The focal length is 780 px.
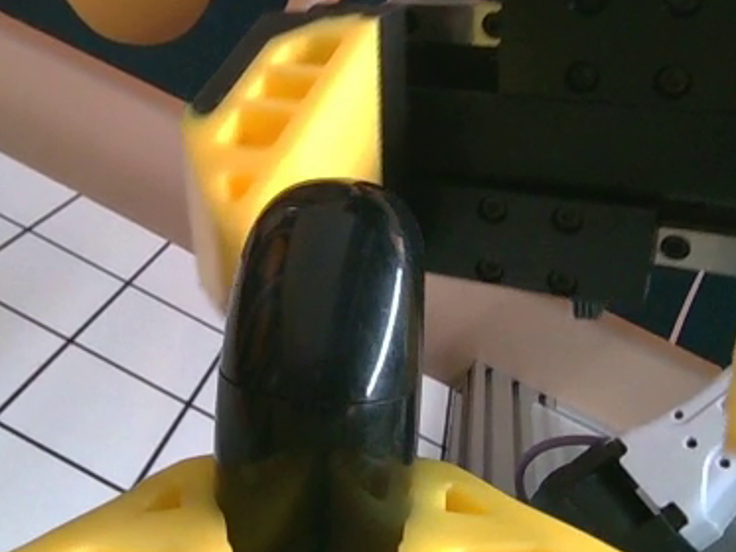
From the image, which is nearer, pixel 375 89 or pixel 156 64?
pixel 375 89

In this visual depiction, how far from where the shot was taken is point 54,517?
1.450 ft

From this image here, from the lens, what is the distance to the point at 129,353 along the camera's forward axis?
0.583 m

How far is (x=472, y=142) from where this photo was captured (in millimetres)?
171

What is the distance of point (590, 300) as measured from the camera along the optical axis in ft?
0.571

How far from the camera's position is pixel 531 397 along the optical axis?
2.642ft

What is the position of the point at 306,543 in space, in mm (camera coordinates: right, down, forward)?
(-6, 25, 75)

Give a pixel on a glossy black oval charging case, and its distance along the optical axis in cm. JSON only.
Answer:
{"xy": [320, 381], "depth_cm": 7.0}

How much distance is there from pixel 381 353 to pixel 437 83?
11.9 cm

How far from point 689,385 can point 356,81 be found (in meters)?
0.737

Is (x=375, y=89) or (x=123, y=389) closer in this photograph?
(x=375, y=89)

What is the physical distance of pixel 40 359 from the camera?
1.753 ft

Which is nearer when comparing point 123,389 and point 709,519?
point 709,519

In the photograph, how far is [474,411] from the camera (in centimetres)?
73.7

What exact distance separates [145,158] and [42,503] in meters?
0.416

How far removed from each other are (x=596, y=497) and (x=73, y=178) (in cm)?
59.3

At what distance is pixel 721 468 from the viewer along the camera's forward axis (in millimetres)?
439

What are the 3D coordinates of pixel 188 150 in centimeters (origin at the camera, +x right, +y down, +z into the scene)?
(-3.0, -2.1, 12.8)
